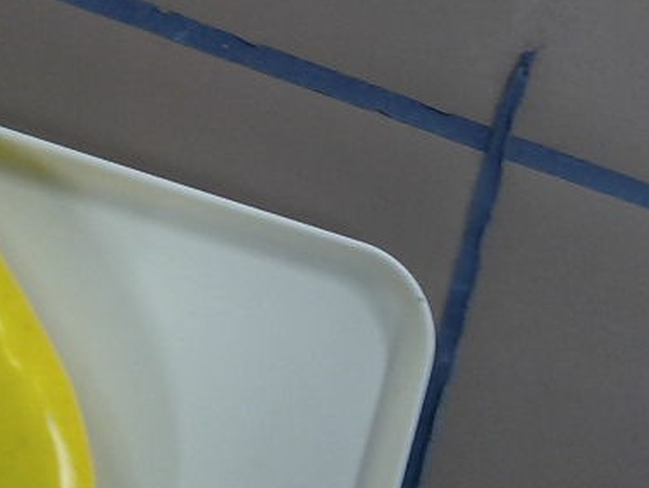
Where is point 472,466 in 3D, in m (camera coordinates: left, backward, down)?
(-0.051, -0.286, 0.077)

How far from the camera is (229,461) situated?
25.9 cm

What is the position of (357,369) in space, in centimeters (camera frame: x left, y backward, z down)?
(-1.1, -27.3, 4.2)

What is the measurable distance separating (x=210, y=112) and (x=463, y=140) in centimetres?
9.3

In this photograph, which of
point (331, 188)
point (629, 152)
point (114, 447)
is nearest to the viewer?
point (114, 447)

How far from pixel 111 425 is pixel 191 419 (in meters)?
0.026

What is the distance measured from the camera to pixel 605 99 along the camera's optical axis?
313 mm

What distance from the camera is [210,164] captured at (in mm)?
268

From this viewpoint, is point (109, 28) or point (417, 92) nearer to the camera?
point (109, 28)

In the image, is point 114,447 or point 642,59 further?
point 642,59

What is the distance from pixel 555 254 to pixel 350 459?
107 mm

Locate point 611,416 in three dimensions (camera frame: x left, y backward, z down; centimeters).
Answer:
(-10.5, -30.3, 6.3)

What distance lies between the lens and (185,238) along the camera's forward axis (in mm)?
261

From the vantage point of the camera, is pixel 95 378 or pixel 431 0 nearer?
pixel 95 378

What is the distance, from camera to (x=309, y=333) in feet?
0.884

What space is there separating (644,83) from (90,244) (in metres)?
0.219

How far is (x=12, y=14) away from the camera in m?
0.254

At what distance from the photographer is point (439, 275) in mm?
288

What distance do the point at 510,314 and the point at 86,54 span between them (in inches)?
6.83

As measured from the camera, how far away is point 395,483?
27.4 centimetres

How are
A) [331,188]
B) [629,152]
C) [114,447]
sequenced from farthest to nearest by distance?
[629,152] > [331,188] > [114,447]

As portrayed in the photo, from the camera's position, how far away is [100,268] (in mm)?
253

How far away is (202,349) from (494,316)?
0.106 m
